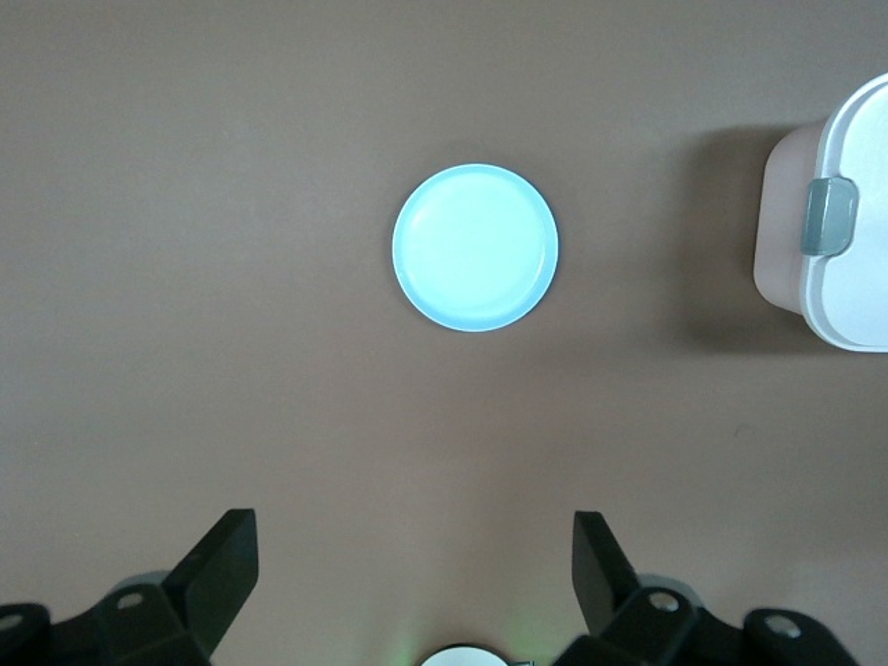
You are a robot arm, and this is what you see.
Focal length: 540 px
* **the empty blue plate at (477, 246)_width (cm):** 19
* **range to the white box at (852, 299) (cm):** 47
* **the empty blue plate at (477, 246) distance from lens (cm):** 61
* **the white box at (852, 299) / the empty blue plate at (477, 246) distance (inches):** 14
